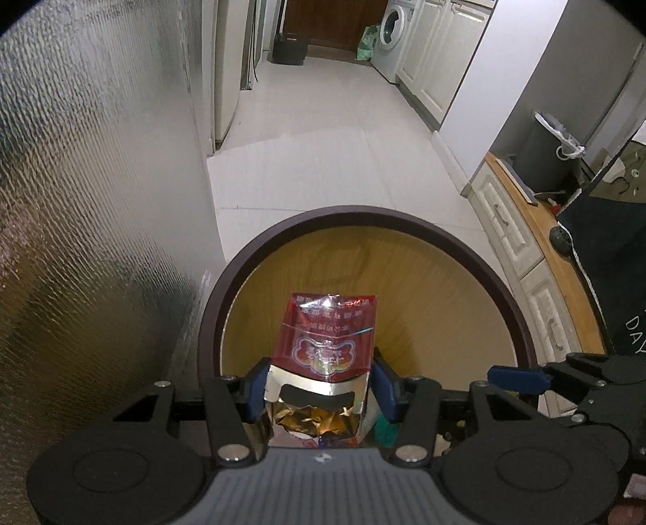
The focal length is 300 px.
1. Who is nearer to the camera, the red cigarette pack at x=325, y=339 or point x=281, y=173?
red cigarette pack at x=325, y=339
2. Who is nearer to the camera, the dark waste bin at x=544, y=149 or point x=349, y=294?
point x=349, y=294
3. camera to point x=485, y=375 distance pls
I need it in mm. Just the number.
242
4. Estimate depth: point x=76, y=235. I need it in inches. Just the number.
4.5
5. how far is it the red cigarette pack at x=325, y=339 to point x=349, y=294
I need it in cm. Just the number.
18.4
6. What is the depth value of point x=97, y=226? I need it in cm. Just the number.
13.5
